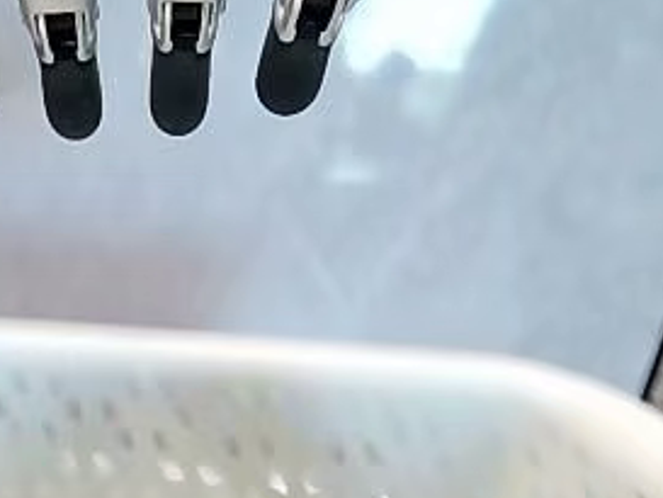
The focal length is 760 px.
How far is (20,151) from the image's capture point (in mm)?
382

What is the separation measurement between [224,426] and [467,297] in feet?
0.815

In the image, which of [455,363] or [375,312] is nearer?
[455,363]

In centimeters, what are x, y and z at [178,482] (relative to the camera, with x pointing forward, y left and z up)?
(23.6, 4.7, -7.4)

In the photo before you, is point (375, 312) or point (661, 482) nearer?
point (661, 482)

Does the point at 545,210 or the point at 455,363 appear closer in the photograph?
the point at 455,363

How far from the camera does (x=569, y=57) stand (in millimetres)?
454

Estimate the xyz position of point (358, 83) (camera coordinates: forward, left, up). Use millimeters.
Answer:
(426, -11, 85)

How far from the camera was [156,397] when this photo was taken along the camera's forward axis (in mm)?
229

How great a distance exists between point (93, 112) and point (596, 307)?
1.225 feet

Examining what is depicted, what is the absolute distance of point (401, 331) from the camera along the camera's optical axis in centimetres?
45.6

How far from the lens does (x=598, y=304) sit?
1.587ft

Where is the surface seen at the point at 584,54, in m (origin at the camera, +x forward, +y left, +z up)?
(0.455, -0.123, 0.098)

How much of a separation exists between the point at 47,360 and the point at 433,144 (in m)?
0.280

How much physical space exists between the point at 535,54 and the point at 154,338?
296 mm

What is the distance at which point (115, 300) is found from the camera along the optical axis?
1.338ft

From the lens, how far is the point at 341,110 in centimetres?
42.6

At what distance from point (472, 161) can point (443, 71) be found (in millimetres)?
50

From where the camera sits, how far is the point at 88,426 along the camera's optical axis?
0.726 ft

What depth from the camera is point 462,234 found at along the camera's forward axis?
0.456 metres

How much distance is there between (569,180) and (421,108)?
91mm
